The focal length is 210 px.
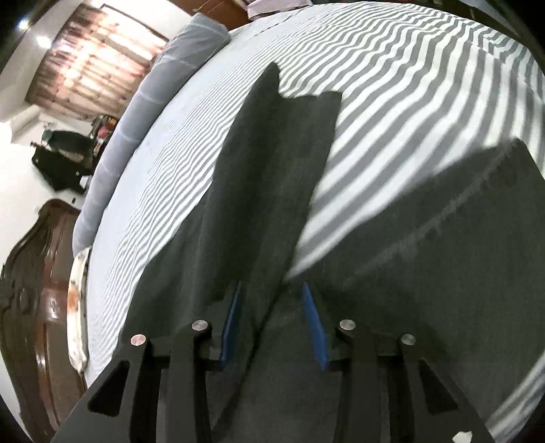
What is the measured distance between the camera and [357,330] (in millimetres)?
72

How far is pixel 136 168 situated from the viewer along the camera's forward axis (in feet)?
1.79

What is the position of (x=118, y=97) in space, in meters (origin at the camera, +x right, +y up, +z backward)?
(-2.218, 1.943, -1.959)

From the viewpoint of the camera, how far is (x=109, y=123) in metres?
2.04

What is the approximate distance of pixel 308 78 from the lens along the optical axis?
0.19m

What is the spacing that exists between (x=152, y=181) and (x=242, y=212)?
32.3cm

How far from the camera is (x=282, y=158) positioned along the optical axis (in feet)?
0.51

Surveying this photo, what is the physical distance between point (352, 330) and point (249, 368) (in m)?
0.09

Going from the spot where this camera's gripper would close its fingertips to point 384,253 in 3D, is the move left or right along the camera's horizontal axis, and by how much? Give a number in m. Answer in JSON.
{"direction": "right", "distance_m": 0.060}

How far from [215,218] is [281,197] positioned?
4.8cm

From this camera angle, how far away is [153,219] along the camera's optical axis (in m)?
0.29

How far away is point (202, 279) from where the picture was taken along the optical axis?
13.4 cm

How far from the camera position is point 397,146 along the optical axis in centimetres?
11.2

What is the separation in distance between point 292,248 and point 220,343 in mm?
77

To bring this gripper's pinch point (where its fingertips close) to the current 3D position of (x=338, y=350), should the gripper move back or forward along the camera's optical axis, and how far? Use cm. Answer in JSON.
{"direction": "back", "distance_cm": 6.3}

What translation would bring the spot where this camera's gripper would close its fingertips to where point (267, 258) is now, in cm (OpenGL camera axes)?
(-0.3, 1.9, -0.7)

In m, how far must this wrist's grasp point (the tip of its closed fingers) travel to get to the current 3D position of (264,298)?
0.008

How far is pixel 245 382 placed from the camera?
117 mm

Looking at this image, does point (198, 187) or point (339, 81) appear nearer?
point (339, 81)

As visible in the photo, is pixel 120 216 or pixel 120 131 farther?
pixel 120 131

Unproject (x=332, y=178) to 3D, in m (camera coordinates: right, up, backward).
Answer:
(0.042, 0.036, -0.135)

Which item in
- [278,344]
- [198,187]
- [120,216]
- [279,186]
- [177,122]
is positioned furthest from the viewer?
[120,216]

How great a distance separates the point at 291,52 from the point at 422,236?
0.32 meters

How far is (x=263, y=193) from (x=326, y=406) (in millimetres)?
147

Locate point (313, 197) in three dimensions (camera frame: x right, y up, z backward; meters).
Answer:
(0.029, 0.023, -0.139)

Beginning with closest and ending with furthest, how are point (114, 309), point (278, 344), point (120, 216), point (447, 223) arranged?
point (447, 223) → point (278, 344) → point (114, 309) → point (120, 216)
